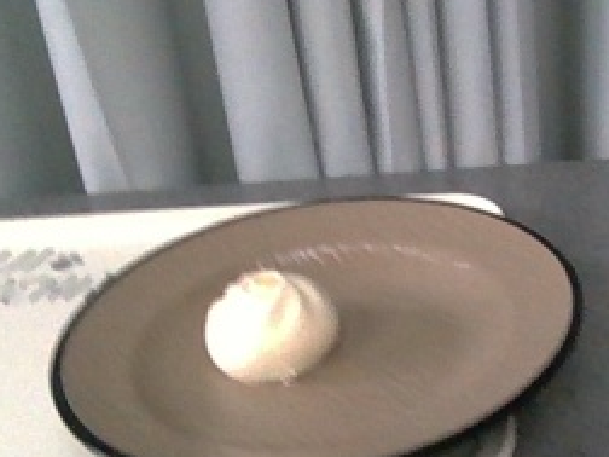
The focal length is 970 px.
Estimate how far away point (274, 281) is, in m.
0.42
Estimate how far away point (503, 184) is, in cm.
65.3
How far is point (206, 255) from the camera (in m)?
0.49
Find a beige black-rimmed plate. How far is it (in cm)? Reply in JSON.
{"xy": [455, 298], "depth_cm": 45.9}
